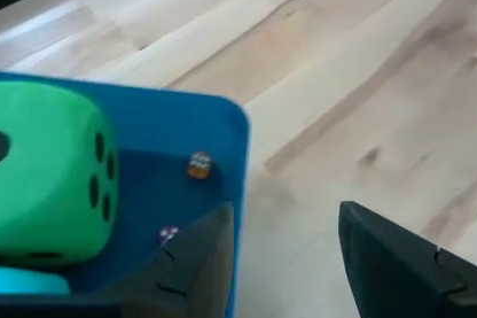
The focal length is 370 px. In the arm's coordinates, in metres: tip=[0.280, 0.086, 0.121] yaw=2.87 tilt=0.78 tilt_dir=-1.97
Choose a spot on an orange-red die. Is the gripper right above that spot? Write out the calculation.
Orange-red die: at (200, 163)
Spot straight below the gripper: (244, 269)
Offset right in the image ≈ -0.032 m
Offset up in the image ≈ 0.065 m
Image right, in the arm's axes = (cos(yaw), sin(yaw)) = (cos(2.87), sin(2.87)) = (-0.963, 0.268)
Image up, in the arm's axes = (-sin(yaw), cos(yaw)) = (-0.268, -0.963)
Move = offset right × image right + offset up × image up = -0.032 × (-0.963, 0.268) + 0.065 × (-0.268, -0.963) = (0.013, -0.071) m
Target = tip + move = (0.280, 0.086) + (0.013, -0.071) = (0.293, 0.015) m
Length of the move = √(0.013² + (-0.071)²) = 0.072 m
Lined up (within 0.02 m)? 0.072 ≥ 0.02, so no
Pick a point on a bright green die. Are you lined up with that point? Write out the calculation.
Bright green die: at (1, 180)
Spot straight below the gripper: (244, 269)
Offset right in the image ≈ -0.113 m
Offset up in the image ≈ 0.026 m
Image right, in the arm's axes = (cos(yaw), sin(yaw)) = (cos(2.87), sin(2.87)) = (-0.963, 0.268)
Image up, in the arm's axes = (-sin(yaw), cos(yaw)) = (-0.268, -0.963)
Move = offset right × image right + offset up × image up = -0.113 × (-0.963, 0.268) + 0.026 × (-0.268, -0.963) = (0.102, -0.055) m
Target = tip + move = (0.280, 0.086) + (0.102, -0.055) = (0.382, 0.031) m
Length of the move = √(0.102² + (-0.055)²) = 0.116 m
Lined up (within 0.02 m)? 0.116 ≥ 0.02, so no
